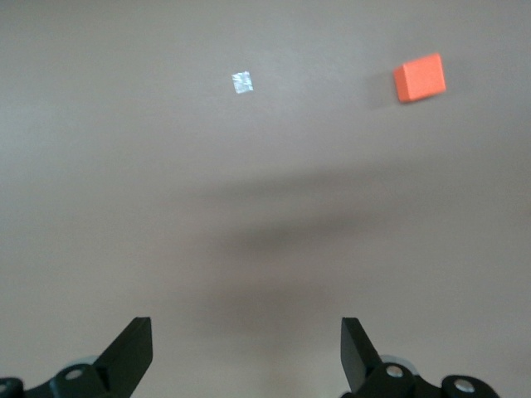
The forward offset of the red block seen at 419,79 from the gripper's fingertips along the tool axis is 29.3 cm.
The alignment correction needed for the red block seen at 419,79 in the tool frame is 21.7 cm right and 20.7 cm up.
